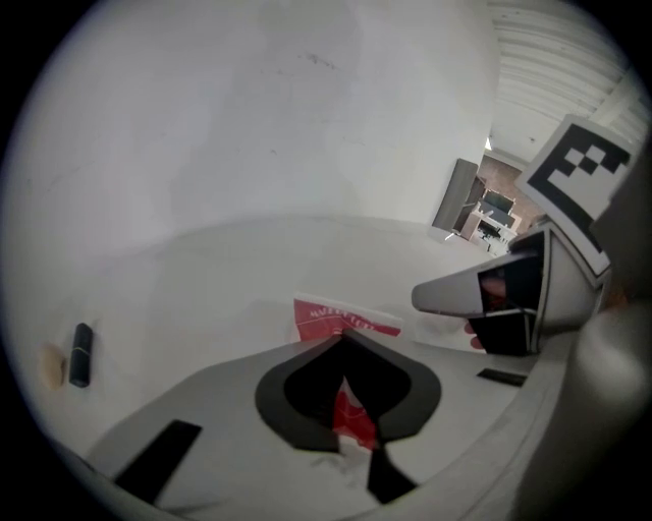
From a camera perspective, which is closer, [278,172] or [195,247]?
[195,247]

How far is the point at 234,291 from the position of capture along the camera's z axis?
0.15 metres

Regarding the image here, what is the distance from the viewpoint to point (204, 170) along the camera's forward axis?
185 millimetres

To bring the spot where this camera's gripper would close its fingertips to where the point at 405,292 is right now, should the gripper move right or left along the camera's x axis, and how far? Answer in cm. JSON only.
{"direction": "right", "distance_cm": 9.0}

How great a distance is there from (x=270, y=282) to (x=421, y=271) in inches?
9.11

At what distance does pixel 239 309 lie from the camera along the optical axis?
0.14m

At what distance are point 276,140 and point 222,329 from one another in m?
0.30

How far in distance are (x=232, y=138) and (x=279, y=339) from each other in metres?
0.30

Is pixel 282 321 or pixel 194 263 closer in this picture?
pixel 282 321

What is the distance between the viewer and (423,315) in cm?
16.7

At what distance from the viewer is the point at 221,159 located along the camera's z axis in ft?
0.63

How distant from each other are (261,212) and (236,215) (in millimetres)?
48

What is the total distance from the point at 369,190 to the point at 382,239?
20.1 cm

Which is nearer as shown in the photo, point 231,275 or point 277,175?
point 231,275

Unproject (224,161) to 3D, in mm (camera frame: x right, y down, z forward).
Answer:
(-179, -159, 197)

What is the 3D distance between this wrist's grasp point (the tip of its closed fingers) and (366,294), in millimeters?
80

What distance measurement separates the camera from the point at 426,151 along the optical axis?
474 millimetres

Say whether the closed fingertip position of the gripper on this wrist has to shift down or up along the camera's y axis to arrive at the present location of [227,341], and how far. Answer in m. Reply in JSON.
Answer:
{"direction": "down", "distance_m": 0.022}

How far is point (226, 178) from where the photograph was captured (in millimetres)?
213

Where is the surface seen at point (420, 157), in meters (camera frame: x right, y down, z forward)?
(0.325, -0.378, 0.472)

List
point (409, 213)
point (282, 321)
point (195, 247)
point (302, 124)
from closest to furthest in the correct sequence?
point (282, 321) → point (195, 247) → point (302, 124) → point (409, 213)

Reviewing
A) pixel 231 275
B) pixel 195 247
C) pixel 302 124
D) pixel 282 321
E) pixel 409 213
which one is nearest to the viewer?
pixel 282 321

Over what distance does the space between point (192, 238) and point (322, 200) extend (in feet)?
0.91

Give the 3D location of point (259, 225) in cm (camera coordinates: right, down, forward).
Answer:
(-13.8, -6.0, 26.5)

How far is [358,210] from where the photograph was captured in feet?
1.42

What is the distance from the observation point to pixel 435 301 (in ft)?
0.33

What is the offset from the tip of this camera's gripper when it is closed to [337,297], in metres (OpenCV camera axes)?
(-0.003, -0.007, 0.064)
